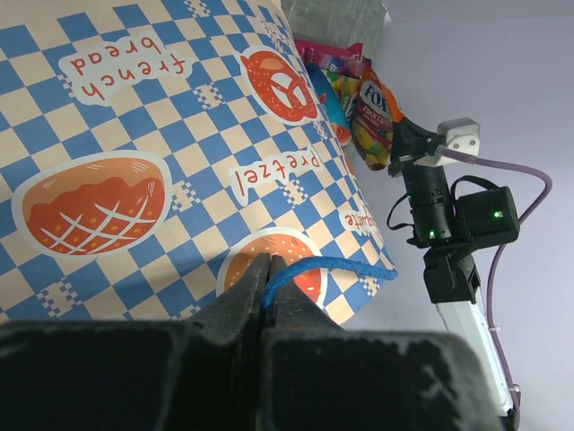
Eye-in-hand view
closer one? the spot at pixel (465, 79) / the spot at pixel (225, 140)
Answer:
spot at pixel (225, 140)
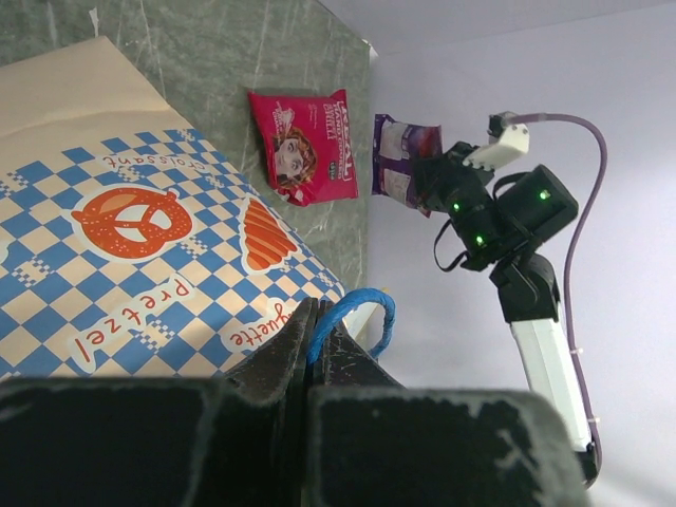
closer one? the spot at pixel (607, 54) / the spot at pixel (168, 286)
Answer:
spot at pixel (168, 286)
